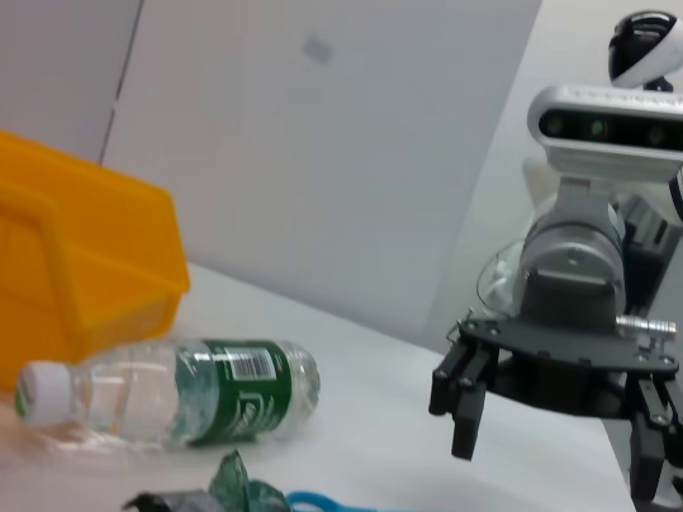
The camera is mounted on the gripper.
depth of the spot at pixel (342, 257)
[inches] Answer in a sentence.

The spot at pixel (342, 257) sits about 32.8 in away.

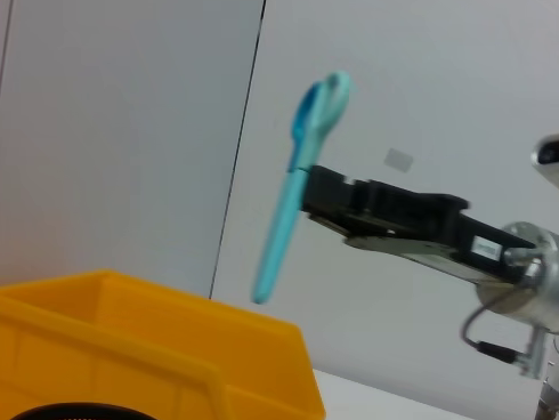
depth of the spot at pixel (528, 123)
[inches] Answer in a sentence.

The spot at pixel (528, 123) sits about 29.4 in away.

